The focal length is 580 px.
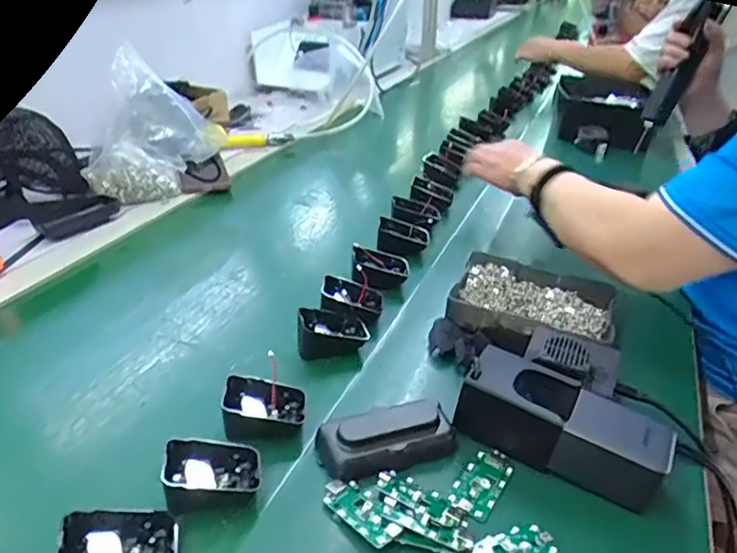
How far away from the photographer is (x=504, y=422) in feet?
1.506

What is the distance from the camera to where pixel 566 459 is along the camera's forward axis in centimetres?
44.1

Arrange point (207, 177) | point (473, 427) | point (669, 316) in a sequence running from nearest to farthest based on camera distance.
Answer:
point (473, 427), point (669, 316), point (207, 177)

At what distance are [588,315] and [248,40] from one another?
1.191 metres

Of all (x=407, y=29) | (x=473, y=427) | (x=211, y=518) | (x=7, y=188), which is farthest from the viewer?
(x=407, y=29)

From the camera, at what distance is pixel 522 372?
1.552 ft

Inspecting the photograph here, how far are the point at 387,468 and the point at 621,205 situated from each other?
1.246 ft

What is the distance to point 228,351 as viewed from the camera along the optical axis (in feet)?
1.915

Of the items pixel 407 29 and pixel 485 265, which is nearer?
pixel 485 265

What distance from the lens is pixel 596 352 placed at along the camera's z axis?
51.1 centimetres

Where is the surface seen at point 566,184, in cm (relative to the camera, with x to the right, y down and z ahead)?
(23.0, -10.8, 67.5)

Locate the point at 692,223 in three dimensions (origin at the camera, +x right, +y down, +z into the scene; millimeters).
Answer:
(317, -52, 566)

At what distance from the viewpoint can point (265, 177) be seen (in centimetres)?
113.8

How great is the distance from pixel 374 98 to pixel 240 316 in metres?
0.810

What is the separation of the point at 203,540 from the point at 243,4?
1332 mm

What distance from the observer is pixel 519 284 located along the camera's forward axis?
0.647 metres

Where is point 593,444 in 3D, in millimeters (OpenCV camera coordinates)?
(165, 123, 424)

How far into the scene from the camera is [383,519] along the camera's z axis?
39.7 centimetres

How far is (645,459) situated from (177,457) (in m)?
0.334

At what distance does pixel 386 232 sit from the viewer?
74.1cm

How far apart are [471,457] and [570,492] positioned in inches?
3.05

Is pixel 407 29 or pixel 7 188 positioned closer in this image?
pixel 7 188

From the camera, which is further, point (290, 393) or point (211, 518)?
point (290, 393)
